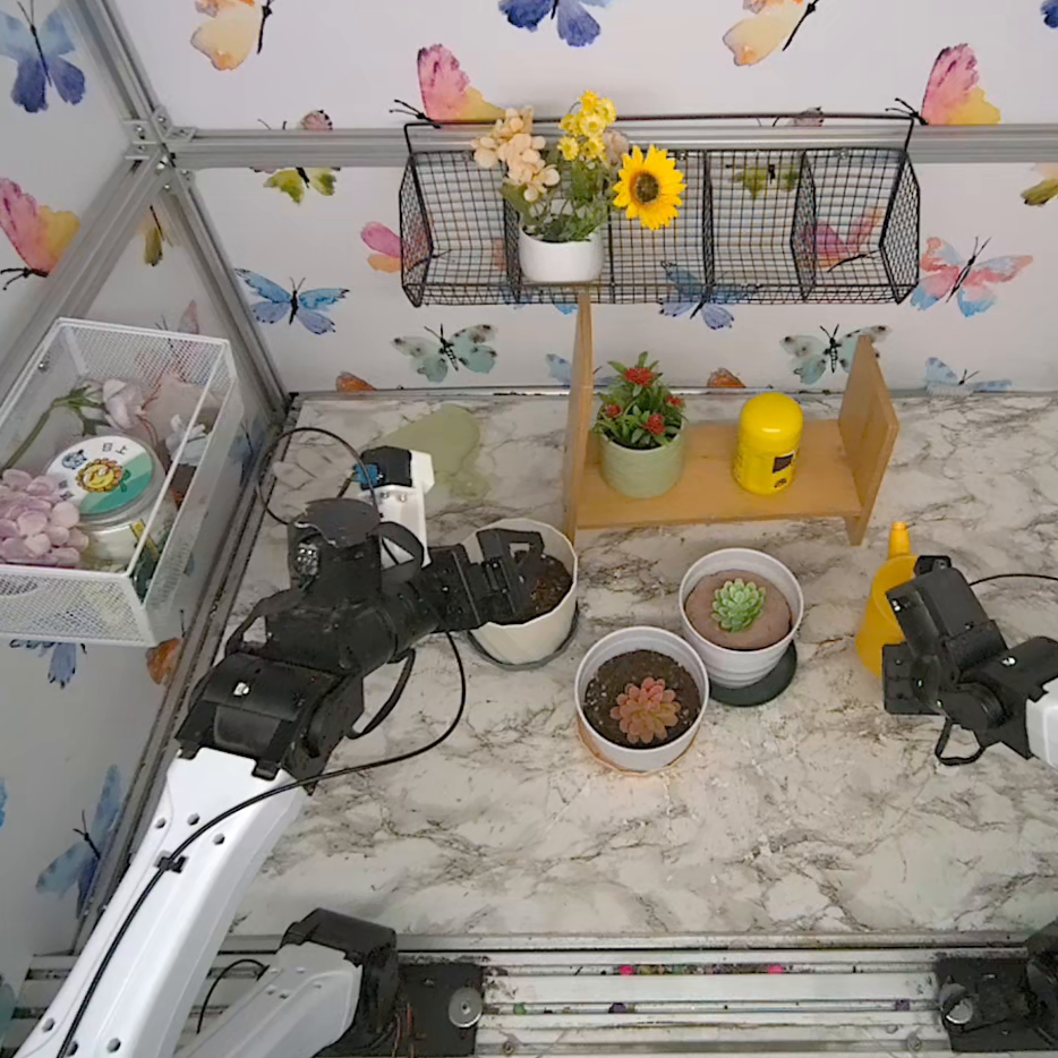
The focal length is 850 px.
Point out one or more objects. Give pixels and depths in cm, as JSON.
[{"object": "white pot artificial flowers", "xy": [568, 187], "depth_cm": 88.5}, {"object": "pink green succulent", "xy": [643, 710], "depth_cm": 82.4}, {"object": "white round front pot", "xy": [642, 690], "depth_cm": 83.4}, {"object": "pink stones bag", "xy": [13, 515], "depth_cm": 60.6}, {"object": "green pot red flowers", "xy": [640, 421], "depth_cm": 93.8}, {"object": "round green labelled tin", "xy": [104, 477], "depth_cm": 66.7}]
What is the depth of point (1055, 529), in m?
1.088
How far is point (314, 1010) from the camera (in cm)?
58.9
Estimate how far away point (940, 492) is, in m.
1.133
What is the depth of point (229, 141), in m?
0.936
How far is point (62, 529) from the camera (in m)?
0.626
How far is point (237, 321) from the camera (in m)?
1.123
